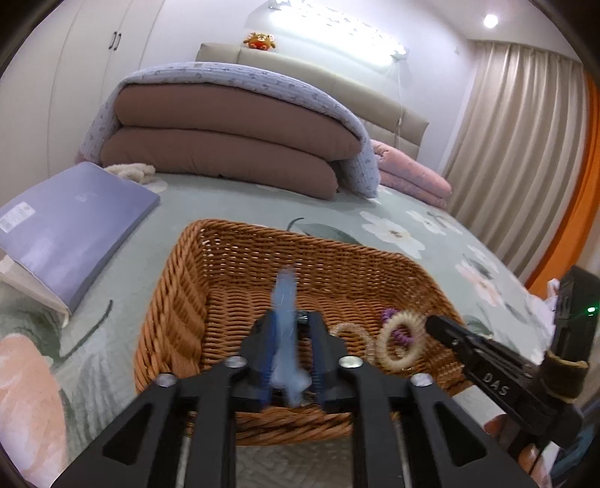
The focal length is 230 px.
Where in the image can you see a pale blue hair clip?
(285, 330)

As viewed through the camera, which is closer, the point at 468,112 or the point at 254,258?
the point at 254,258

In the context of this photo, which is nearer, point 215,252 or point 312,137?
point 215,252

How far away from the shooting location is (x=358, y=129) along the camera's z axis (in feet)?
1.758

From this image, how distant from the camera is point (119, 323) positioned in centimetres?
15.7

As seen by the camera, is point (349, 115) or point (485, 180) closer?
point (349, 115)

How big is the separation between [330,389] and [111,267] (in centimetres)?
25.8

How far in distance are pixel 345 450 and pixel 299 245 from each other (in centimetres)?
19.9

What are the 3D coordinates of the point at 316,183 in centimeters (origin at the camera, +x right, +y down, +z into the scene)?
(5.4, -18.7, 56.5)

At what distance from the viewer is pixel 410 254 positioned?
0.473m

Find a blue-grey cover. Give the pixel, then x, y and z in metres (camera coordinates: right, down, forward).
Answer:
[233, 76], at (-0.136, -0.396, 0.380)

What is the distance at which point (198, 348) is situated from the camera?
0.515 ft

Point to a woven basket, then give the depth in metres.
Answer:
(180,300), 0.143 metres

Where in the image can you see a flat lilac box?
(70, 221)

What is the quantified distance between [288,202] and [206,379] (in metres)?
0.468

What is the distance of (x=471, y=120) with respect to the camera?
1.455 meters

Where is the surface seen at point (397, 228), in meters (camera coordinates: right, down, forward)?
(0.284, -0.078, 0.597)

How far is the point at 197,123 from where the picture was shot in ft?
1.361

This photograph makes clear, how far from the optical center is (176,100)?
0.365 metres

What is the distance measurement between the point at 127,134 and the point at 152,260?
388 millimetres

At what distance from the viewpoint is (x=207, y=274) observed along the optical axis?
0.215m
